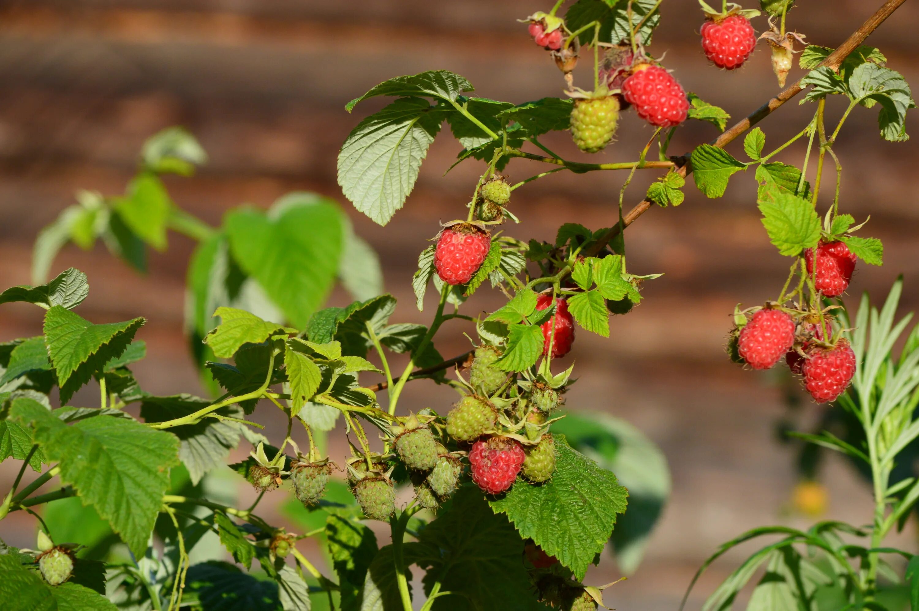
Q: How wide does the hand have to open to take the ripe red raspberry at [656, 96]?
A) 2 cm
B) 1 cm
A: A) 2 cm
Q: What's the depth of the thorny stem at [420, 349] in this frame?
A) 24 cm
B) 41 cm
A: B) 41 cm
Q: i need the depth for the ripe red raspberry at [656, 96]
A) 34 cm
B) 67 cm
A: A) 34 cm
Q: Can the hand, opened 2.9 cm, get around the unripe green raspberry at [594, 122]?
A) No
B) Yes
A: B) Yes
